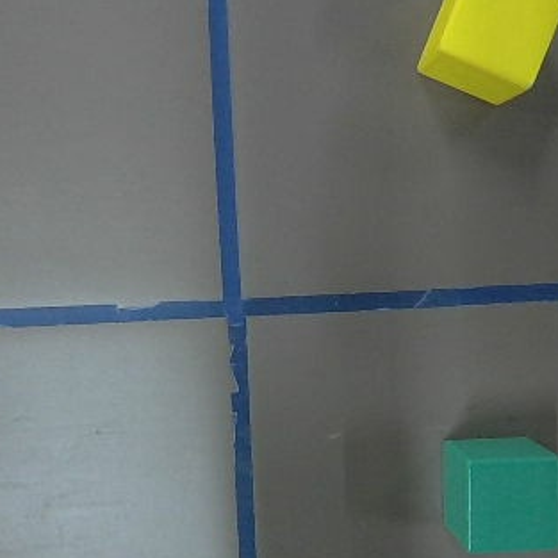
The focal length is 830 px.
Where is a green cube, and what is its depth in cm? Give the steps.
Location: (500, 494)
Edges: (501, 437), (501, 551)
Apparent size = 551 − 437 = 114 px
True size ≈ 6.1 cm
Depth = focal length × true size ÷ apparent size = 830 × 6.1 ÷ 114 = 44.4 cm
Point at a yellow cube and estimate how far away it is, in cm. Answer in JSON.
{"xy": [492, 25], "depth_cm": 38.6}
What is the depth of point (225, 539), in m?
0.46
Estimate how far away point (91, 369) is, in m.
0.44
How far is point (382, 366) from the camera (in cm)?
45.4
